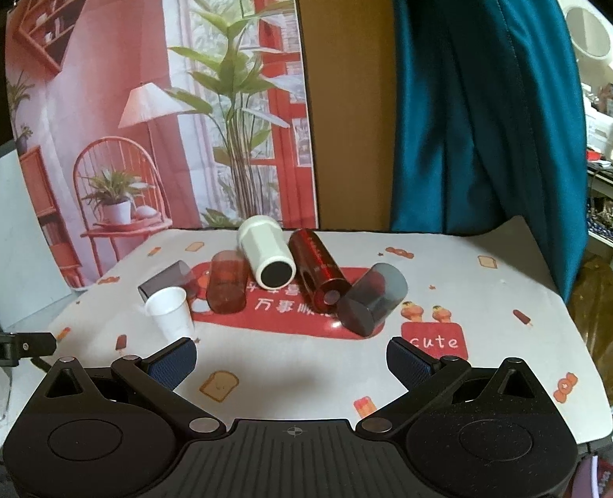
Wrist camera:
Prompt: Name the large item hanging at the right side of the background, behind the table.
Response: A blue curtain

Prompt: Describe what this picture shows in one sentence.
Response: A black gripper faces a table covered with a white cartoon-print cloth, on which several cups and bottle-like containers in white, red, brown and grey are lying or standing, with a printed room-scene backdrop and a curtain behind.

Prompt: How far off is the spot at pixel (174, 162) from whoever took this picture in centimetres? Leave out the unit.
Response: 85

